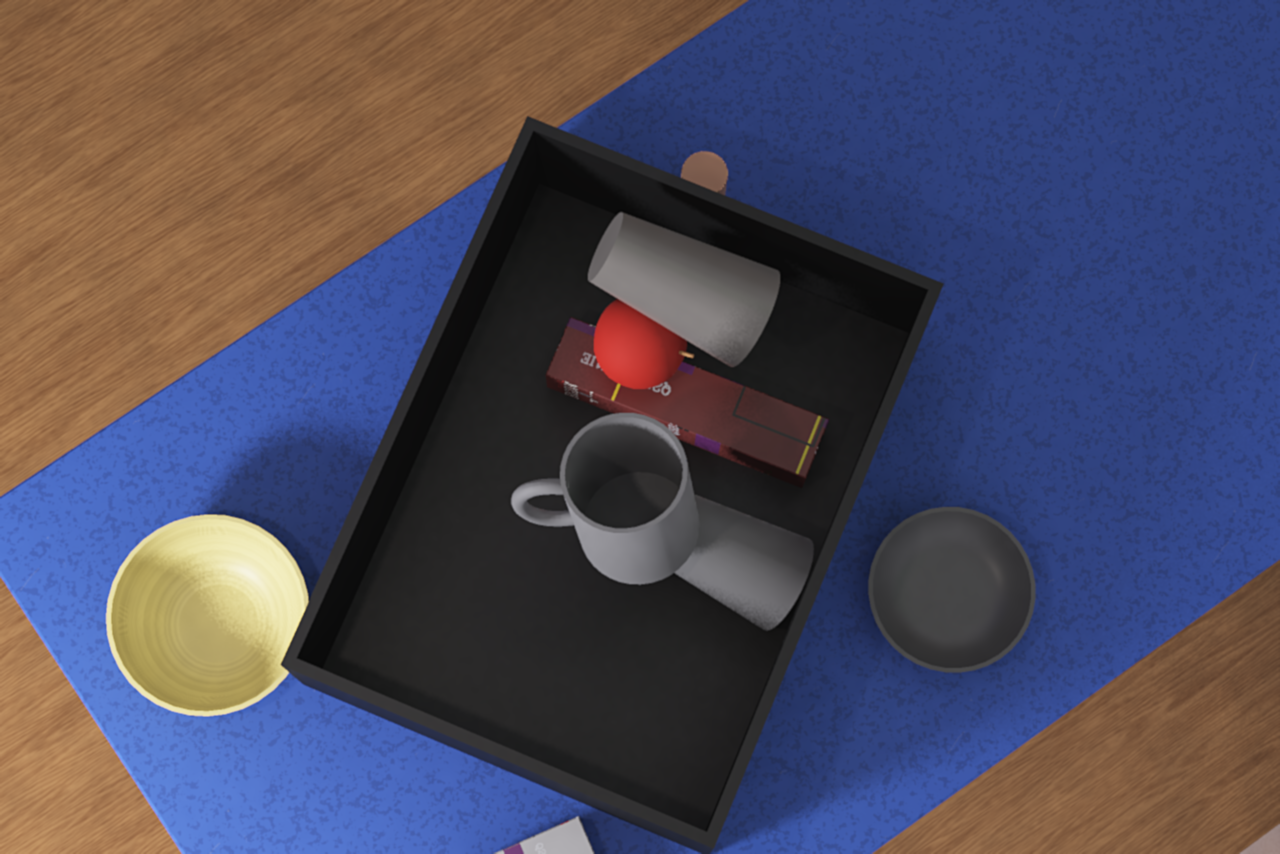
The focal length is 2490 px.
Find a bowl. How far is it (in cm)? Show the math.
Location: (205, 614)
Edge pixels: (177, 711), (231, 517)
Size in pixels = √((231 − 177)² + (711 − 517)²) = 201 px
True size ≈ 13.5 cm
Depth = focal length × true size / size in pixels = 2490 × 13.5 / 201 = 167.2 cm
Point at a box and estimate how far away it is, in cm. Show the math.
Location: (697, 409)
Edge pixels: (556, 350), (815, 453)
Size in pixels = √((815 − 556)² + (453 − 350)²) = 279 px
True size ≈ 19.2 cm
Depth = focal length × true size / size in pixels = 2490 × 19.2 / 279 = 171.4 cm
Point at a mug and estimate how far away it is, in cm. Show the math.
Location: (623, 493)
Edge pixels: (584, 549), (667, 429)
Size in pixels = √((667 − 584)² + (549 − 429)²) = 146 px
True size ≈ 9.5 cm
Depth = focal length × true size / size in pixels = 2490 × 9.5 / 146 = 162.0 cm
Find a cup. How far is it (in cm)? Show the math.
Location: (686, 286)
Edge pixels: (600, 241), (765, 324)
Size in pixels = √((765 − 600)² + (324 − 241)²) = 185 px
True size ≈ 12.0 cm
Depth = focal length × true size / size in pixels = 2490 × 12.0 / 185 = 161.5 cm
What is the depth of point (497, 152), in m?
2.513
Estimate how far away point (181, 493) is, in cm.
173.5
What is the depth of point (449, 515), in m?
1.730
